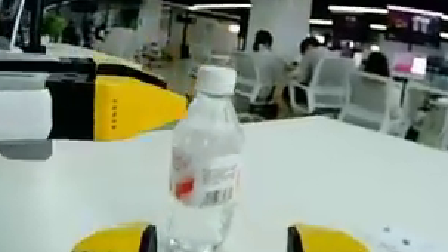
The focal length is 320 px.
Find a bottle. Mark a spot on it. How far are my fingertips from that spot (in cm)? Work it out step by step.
Where the fingertips would meet: pixel (242, 217), depth ~ 12.8 cm
Bottle: pixel (209, 135), depth ~ 25.8 cm
Ahead = object depth - fingertip depth = 25.8 - 12.8 = 13.0 cm
Right of the fingertips ~ -1.7 cm
Down from the fingertips ~ -1.6 cm
Distance = sqrt(ahead**2 + right**2 + down**2) = sqrt(13.0**2 + (-1.7)**2 + (-1.6)**2) = 13.2 cm
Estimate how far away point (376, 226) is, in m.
0.35
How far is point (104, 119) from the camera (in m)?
0.13
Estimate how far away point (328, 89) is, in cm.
287.7
